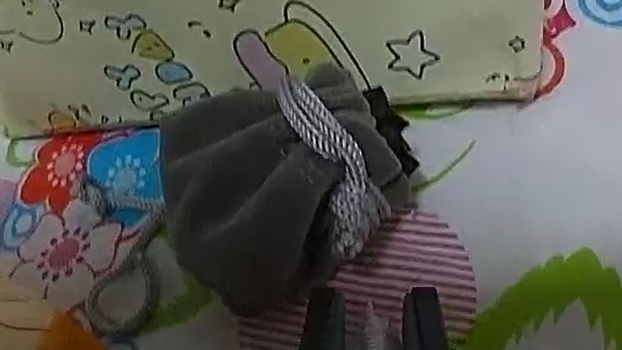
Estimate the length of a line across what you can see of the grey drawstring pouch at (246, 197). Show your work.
Physical size ≈ 5.3 cm
Endpoints: (168, 237), (378, 130)
Size in pixels = √((378 - 168)² + (237 - 130)²) = 236 px
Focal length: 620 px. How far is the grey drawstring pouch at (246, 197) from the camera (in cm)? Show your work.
Distance from the camera = focal length · physical size / size in pixels = 620 · 5.3 / 236 = 13.9 cm
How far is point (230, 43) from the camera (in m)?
0.16
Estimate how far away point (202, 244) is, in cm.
12.8
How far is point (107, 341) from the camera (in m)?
0.15
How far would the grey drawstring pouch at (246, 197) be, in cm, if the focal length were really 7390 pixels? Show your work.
Distance from the camera = focal length · physical size / size in pixels = 7390 · 5.3 / 236 = 166.0 cm
